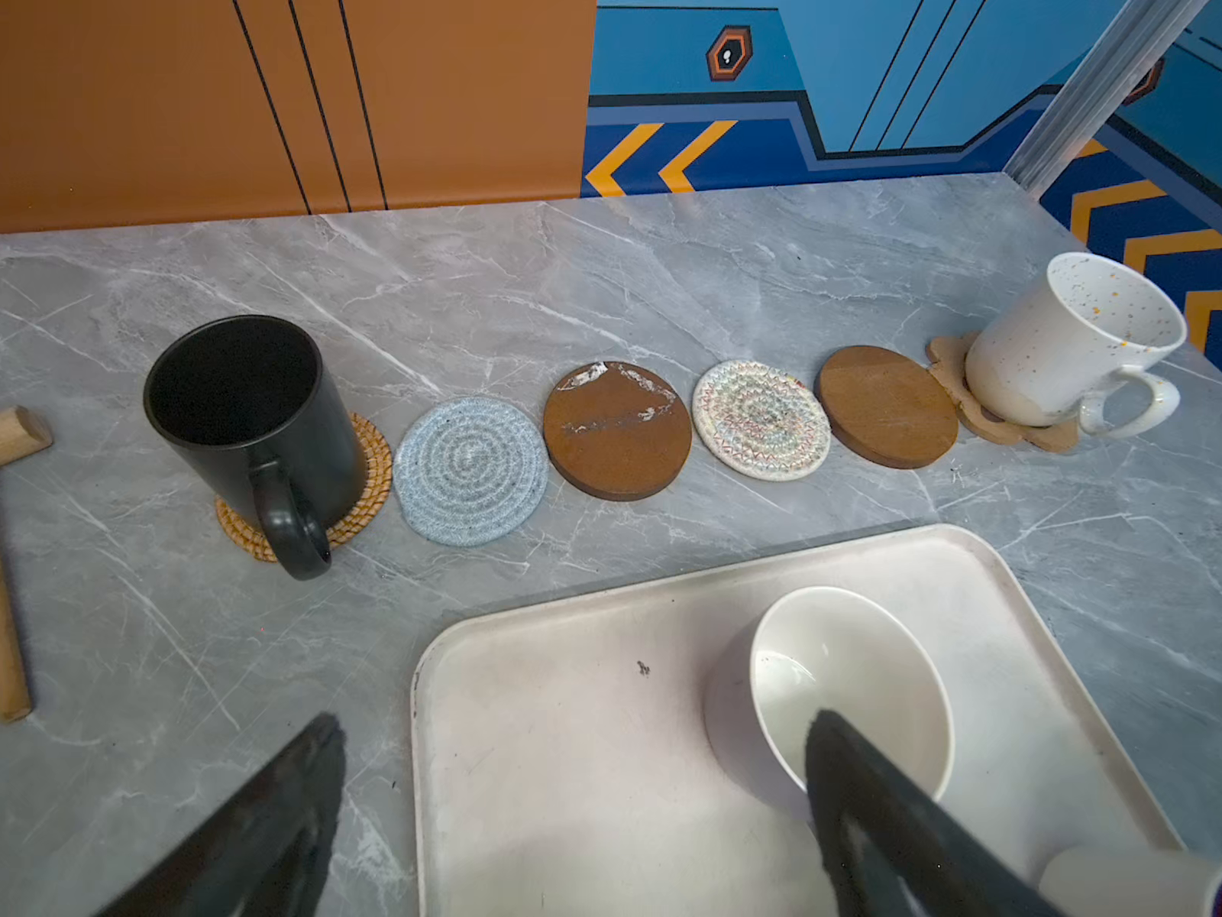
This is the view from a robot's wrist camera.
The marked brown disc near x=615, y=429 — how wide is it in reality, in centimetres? 10.9 cm.
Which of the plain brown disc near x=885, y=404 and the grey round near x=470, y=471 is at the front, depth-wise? The grey round.
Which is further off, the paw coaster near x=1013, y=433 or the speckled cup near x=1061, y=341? The paw coaster.
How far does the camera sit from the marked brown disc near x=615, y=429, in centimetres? 37.1 cm.
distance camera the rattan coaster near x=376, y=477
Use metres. 0.342 m.
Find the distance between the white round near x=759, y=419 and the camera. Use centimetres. 39.3 cm.
